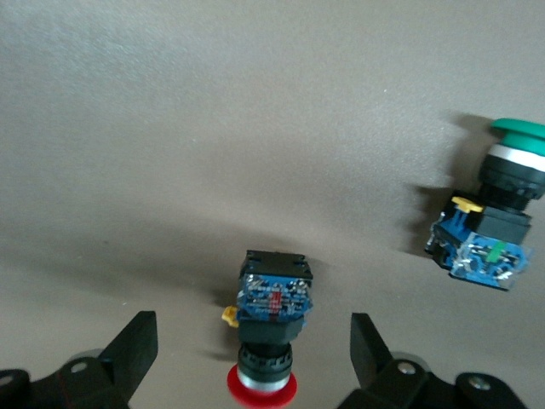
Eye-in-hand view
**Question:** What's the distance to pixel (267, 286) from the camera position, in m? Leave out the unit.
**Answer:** 0.156

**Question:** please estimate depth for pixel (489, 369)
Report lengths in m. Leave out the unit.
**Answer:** 0.211

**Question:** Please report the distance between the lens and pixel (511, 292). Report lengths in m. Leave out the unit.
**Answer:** 0.196

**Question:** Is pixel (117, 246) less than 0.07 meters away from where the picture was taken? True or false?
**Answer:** False.

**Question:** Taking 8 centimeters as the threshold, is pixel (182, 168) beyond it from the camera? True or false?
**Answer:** True.

